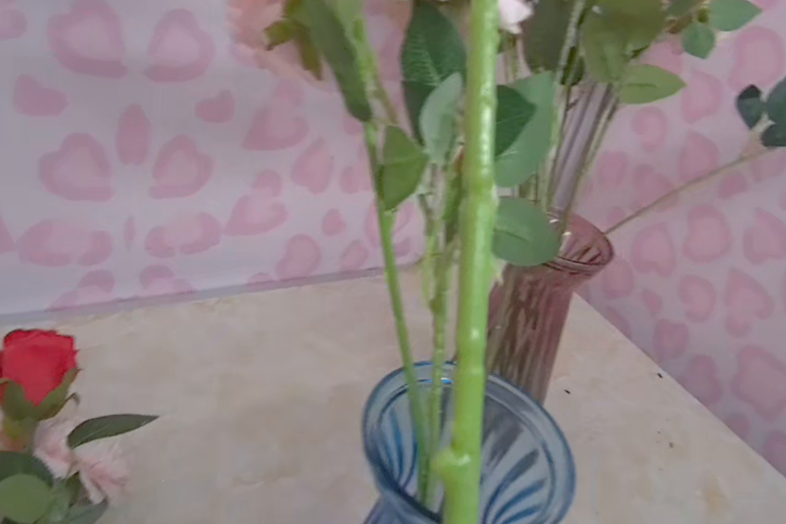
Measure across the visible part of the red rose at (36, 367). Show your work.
Real size ≈ 4.6 cm
Edges: (17, 330), (50, 393)
Size in pixels = √((50 − 17)² + (393 − 330)²) = 71 px
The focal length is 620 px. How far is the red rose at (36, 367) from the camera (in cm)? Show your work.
Depth = focal length × real size ÷ size in pixels = 620 × 4.6 ÷ 71 = 40.2 cm
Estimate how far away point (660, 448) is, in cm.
67.3
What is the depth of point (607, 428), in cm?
67.4
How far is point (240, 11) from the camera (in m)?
0.338
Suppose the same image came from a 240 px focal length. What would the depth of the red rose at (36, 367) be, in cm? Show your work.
Depth = focal length × real size ÷ size in pixels = 240 × 4.6 ÷ 71 = 15.5 cm
